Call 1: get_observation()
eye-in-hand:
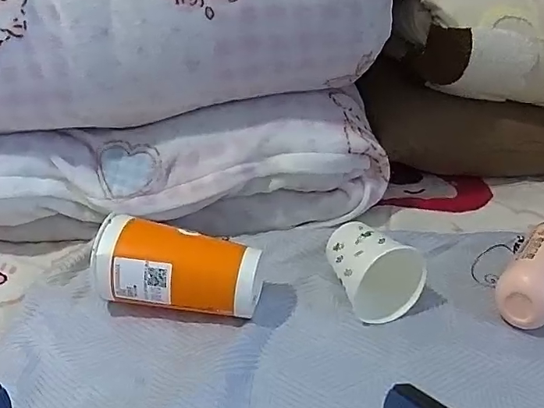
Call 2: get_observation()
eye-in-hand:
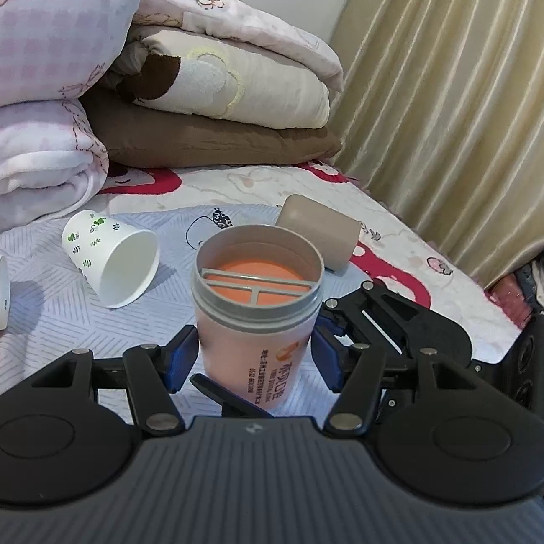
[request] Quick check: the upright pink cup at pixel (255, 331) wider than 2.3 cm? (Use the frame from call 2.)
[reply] Yep
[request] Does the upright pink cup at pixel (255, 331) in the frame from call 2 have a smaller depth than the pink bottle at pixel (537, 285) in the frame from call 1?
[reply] Yep
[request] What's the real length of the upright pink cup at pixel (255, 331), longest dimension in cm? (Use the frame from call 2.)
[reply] 8.3 cm
